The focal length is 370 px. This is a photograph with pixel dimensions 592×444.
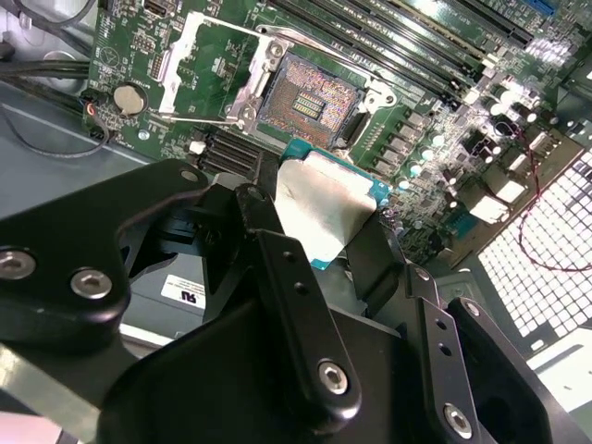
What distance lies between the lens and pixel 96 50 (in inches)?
9.31

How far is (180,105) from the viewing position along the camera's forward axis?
25.7 cm

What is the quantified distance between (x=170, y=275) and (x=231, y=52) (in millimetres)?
145

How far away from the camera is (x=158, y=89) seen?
25.0 cm

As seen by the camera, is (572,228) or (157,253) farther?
(572,228)

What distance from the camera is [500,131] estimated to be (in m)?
0.26

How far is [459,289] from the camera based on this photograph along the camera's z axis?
10.33 inches

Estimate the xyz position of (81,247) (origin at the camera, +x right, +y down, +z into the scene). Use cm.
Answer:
(-3.9, 0.5, 6.7)

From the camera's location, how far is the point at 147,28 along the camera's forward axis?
0.746 feet

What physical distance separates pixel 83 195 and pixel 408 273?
0.09 m

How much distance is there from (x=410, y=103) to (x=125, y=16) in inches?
7.53

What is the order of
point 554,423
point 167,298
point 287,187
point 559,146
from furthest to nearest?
point 559,146, point 167,298, point 287,187, point 554,423

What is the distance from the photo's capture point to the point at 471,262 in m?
0.28

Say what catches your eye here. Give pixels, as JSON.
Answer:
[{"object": "cpu cover", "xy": [191, 56]}]

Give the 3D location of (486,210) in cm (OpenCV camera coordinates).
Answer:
(13.9, -0.7, 26.5)

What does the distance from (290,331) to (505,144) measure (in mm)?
260

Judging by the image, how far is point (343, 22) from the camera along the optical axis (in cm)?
22.0

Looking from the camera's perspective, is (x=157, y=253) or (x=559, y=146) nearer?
(x=157, y=253)
